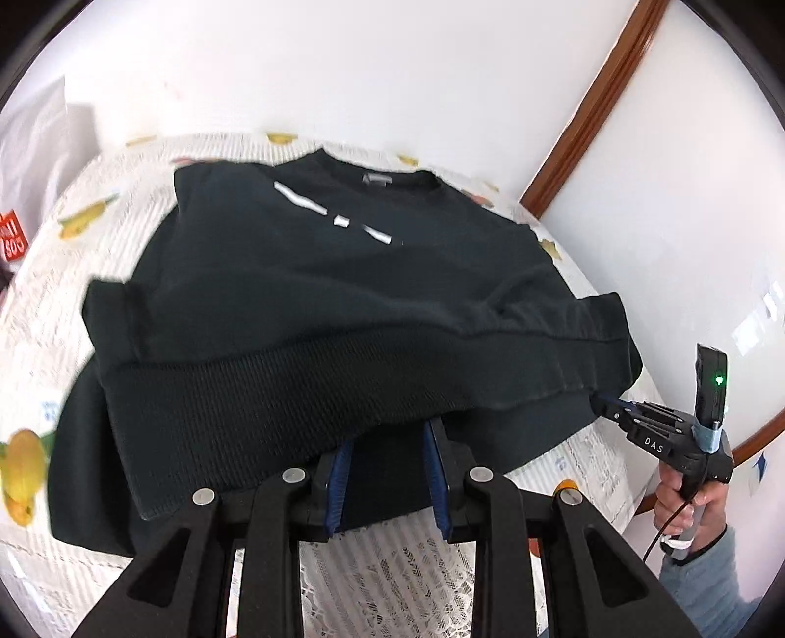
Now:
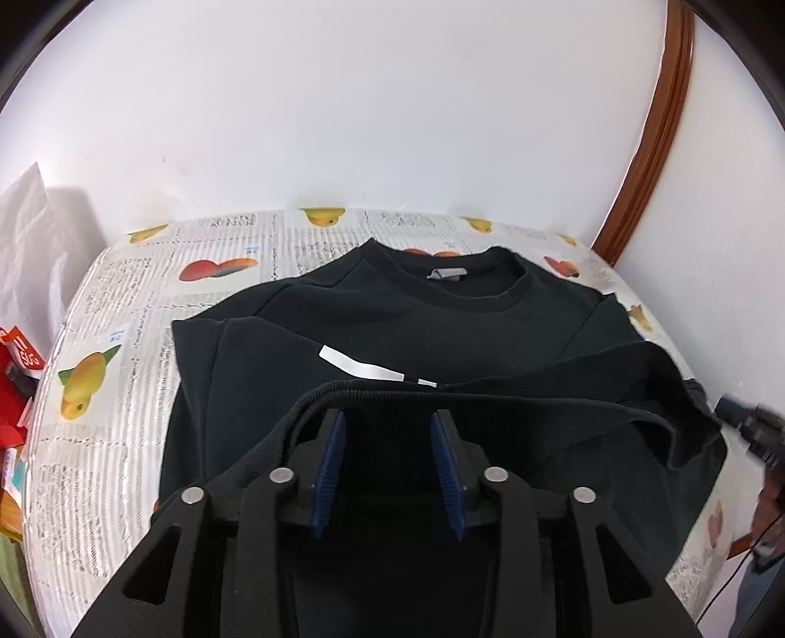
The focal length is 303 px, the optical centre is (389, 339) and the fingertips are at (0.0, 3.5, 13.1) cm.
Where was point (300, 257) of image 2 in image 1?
[260, 160]
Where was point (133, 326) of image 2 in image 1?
[130, 186]
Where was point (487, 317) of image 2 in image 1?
[402, 206]
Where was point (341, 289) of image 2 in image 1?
[291, 172]
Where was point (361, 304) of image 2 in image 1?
[305, 181]
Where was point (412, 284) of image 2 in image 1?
[346, 177]
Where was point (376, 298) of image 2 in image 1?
[316, 180]
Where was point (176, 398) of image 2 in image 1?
[161, 220]
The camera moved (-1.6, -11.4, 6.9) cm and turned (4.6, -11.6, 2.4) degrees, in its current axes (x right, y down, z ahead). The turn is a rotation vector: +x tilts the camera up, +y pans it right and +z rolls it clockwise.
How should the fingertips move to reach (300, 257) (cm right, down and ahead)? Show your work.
In image 1: (260, 160)
Lens distortion: too large to triangulate
Depth by eye ~ 27.7 cm
Right of the camera ~ -8.6 cm
Down from the camera ~ -7.9 cm
From the fingertips = (right, down, depth) - fingertips = (-8.6, -7.9, 27.7) - (0.0, 3.5, 13.1) = (-8.6, -11.4, 14.6) cm
Between the fingers? no
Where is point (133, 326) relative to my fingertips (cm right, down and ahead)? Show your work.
In image 1: (130, 186)
Lens distortion: too large to triangulate
Depth by eye ~ 18.6 cm
Right of the camera ~ -21.4 cm
Down from the camera ~ -1.1 cm
From the fingertips = (right, down, depth) - fingertips = (-21.4, -1.1, 18.6) - (0.0, 3.5, 13.1) = (-21.4, -4.6, 5.5) cm
Between the fingers? no
